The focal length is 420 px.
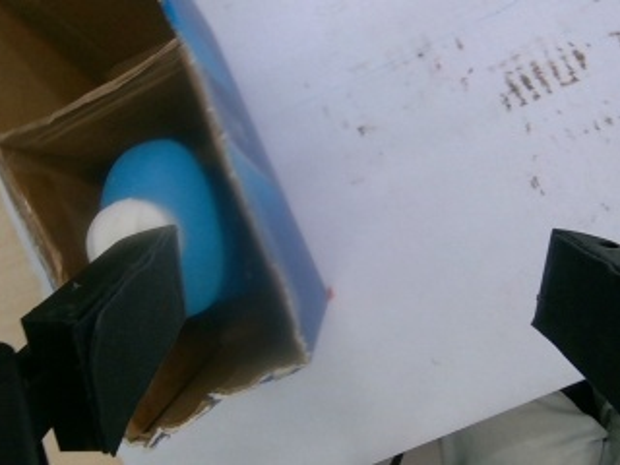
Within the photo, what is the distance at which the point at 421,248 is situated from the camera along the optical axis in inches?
13.37

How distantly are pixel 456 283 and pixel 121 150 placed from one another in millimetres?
263

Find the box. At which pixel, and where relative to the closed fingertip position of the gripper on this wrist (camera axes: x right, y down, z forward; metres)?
[245,194], offset (-0.040, -0.024, 0.068)

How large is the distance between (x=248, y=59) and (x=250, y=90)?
2.5 centimetres

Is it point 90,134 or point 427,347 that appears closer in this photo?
point 90,134

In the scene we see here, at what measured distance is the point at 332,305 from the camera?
346mm

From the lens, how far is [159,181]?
0.584 ft

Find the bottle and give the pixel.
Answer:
[179, 223]

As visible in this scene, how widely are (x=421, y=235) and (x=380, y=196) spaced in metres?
0.045

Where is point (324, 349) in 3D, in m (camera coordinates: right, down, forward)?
(0.012, 0.097, 0.348)

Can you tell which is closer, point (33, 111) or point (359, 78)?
point (33, 111)

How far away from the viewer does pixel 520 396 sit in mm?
338

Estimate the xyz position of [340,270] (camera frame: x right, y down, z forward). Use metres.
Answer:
(0.025, 0.031, 0.345)

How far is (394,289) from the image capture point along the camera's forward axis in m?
0.342

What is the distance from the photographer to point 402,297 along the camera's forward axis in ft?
1.122

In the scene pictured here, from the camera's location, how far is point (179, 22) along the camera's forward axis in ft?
0.623

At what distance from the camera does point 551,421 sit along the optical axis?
0.477m

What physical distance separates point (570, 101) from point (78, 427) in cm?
38.1

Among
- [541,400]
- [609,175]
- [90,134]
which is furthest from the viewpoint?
[541,400]
